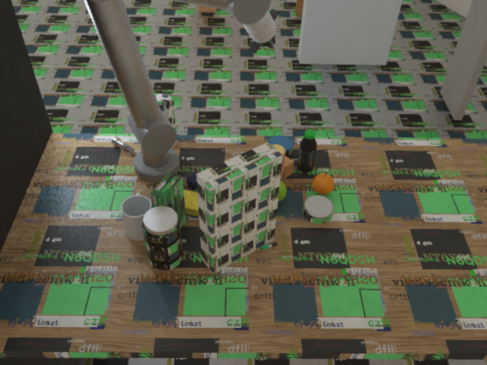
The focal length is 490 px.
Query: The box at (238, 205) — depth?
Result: 113 cm.
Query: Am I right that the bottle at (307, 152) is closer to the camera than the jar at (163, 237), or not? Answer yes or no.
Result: No.
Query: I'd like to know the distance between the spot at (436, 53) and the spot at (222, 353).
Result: 332 cm.
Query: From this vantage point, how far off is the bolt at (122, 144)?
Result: 156 cm.
